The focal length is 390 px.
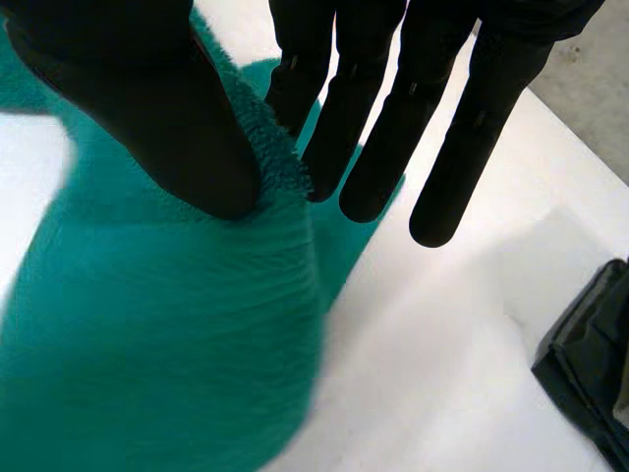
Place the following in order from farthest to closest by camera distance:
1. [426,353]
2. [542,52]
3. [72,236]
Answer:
1. [426,353]
2. [72,236]
3. [542,52]

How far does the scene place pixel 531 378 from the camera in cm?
31.1

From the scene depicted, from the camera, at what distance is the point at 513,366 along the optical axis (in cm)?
31.1

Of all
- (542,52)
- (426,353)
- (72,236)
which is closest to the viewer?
(542,52)

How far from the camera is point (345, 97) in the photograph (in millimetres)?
135

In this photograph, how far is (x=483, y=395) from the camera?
0.288 metres

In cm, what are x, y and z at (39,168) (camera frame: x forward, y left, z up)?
(24.6, 17.4, 4.1)

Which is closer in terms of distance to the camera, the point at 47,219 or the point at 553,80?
the point at 47,219

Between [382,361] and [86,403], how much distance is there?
7.23 inches

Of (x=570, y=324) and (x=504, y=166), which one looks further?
(x=504, y=166)

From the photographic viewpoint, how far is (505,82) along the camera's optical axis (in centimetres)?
10.7

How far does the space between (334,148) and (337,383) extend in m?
0.175

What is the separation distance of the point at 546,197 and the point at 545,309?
0.554 feet

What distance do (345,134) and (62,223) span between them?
0.184 meters

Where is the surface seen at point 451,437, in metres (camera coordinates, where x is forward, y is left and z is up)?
(0.266, -0.097, -0.141)

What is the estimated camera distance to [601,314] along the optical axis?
1.006ft

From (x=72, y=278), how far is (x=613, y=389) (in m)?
0.363

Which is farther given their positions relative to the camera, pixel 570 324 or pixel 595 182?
pixel 595 182

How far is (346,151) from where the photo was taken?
0.143 m

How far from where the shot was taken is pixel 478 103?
0.379 ft

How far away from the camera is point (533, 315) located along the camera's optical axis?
1.148 feet

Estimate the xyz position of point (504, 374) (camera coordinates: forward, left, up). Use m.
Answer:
(0.304, -0.153, -0.112)

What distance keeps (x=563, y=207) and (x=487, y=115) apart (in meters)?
0.433
